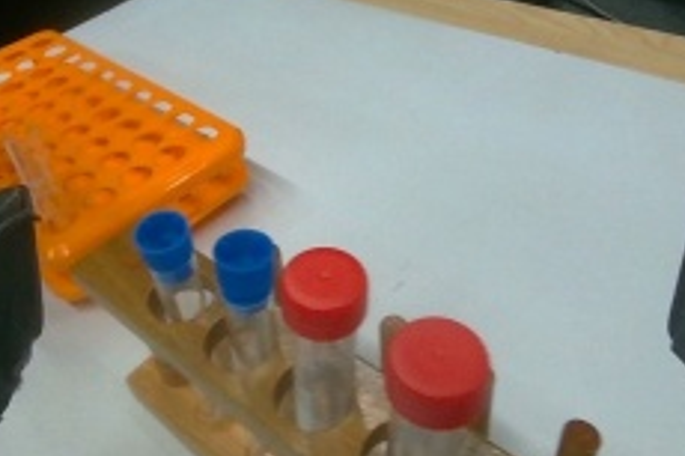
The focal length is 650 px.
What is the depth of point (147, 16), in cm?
61.5
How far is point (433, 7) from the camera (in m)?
0.577
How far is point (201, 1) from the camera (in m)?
0.622
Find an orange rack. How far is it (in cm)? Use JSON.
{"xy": [114, 150], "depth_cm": 36.0}
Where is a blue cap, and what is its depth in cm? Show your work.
Position in the image: (242, 248)
Opposite edges: (245, 230), (245, 308)
Apparent span = 308 - 230 = 78 px
True span: about 2.0 cm
Distance = focal length * true span / apparent span = 650 * 2.0 / 78 = 16.7 cm
